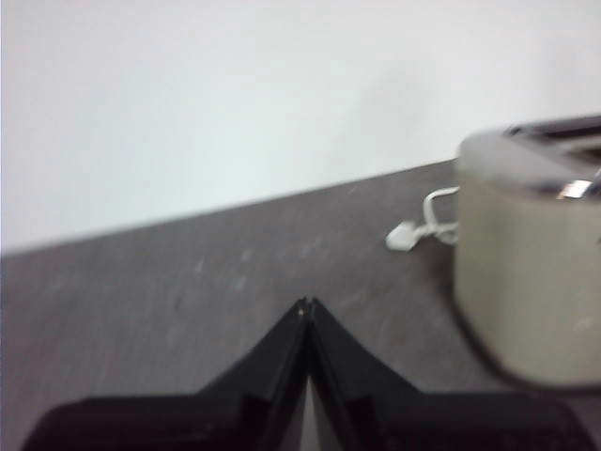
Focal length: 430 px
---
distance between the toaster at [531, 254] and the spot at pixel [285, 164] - 50 centimetres.
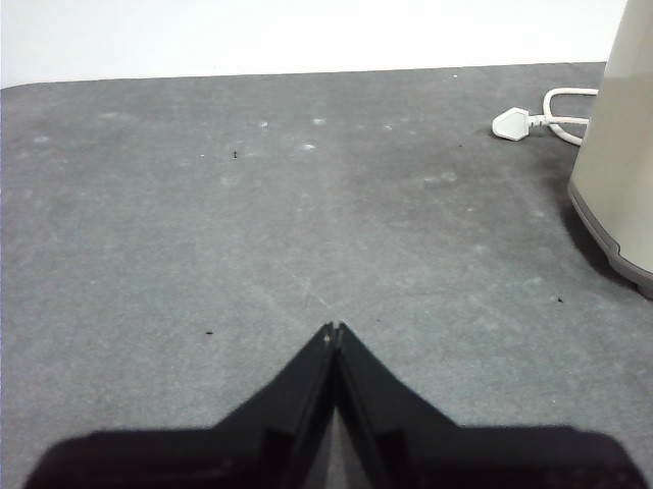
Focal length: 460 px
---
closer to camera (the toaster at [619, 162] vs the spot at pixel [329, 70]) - The toaster at [619, 162].
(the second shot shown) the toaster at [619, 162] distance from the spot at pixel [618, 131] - 2 centimetres.
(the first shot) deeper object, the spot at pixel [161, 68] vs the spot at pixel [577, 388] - The spot at pixel [161, 68].
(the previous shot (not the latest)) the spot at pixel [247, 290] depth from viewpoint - 50 centimetres.
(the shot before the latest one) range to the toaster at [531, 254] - 27 centimetres.
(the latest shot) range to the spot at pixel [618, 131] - 29 centimetres.
